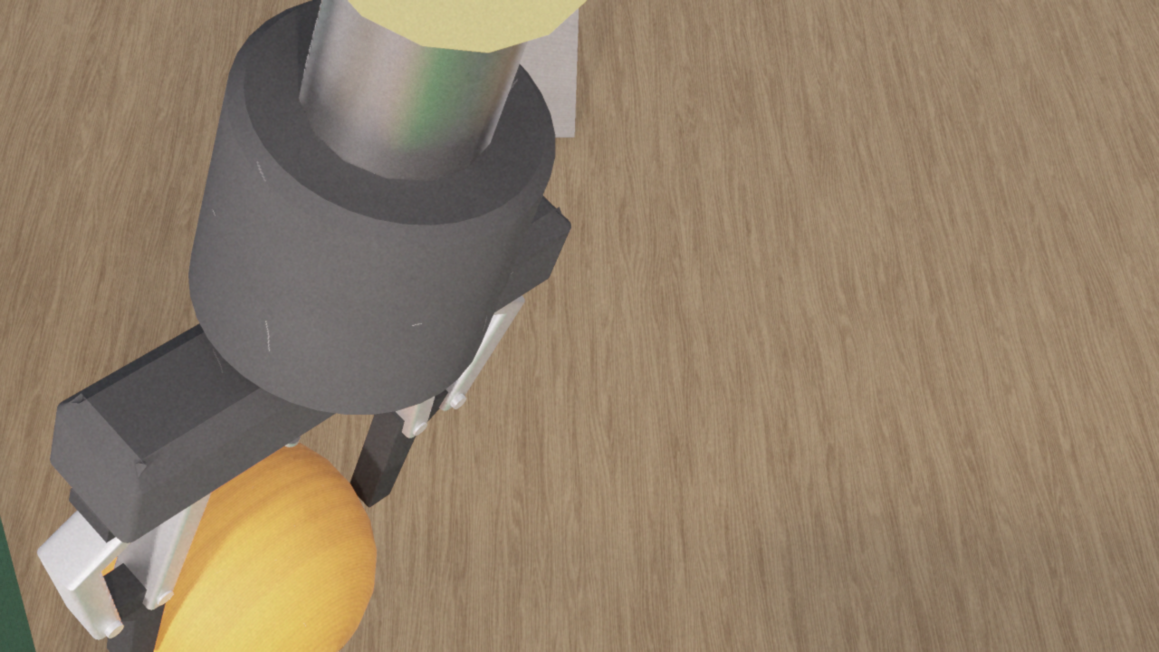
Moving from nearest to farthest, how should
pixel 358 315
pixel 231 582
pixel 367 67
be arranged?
1. pixel 367 67
2. pixel 358 315
3. pixel 231 582

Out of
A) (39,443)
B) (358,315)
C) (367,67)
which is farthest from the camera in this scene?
(39,443)

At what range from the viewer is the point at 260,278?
40.2 centimetres

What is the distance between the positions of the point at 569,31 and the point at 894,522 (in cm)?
74.7

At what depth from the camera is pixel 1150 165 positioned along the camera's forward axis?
2.551 meters

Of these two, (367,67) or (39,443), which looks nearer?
(367,67)

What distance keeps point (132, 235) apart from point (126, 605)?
1975 mm

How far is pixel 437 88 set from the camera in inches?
14.56

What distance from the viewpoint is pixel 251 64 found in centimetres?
39.6

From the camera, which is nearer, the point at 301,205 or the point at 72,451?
the point at 301,205

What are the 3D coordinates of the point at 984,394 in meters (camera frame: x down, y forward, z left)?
(0.077, 2.242, -0.457)

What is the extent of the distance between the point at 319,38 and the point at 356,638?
1641mm

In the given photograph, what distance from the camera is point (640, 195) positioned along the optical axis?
2.480m

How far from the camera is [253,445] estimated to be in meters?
0.437

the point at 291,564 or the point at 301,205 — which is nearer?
the point at 301,205

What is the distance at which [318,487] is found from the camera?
21.01 inches

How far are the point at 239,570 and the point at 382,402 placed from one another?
10.9 cm

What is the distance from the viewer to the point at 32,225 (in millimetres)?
2407

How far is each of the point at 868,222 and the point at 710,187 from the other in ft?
0.663

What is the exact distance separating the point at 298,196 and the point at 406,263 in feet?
0.081

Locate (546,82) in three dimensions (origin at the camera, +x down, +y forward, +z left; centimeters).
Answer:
(-30.5, 249.4, 4.1)

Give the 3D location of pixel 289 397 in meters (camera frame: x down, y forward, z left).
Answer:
(0.015, 0.425, 0.062)

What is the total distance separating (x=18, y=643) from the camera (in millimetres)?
1495
